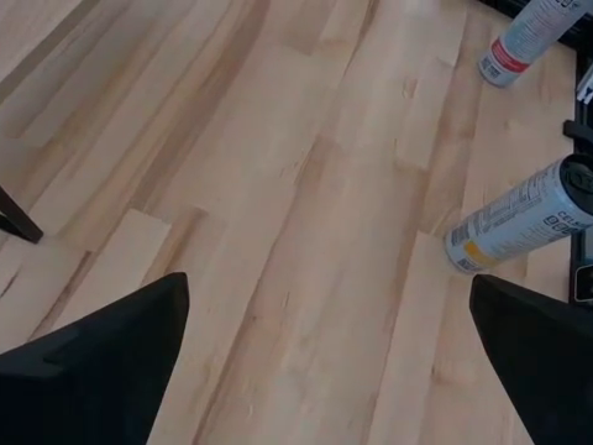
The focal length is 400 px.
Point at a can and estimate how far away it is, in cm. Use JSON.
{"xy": [567, 197], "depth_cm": 29.4}
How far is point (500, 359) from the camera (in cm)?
9.4
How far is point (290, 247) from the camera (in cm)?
39.1
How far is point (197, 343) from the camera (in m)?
0.338
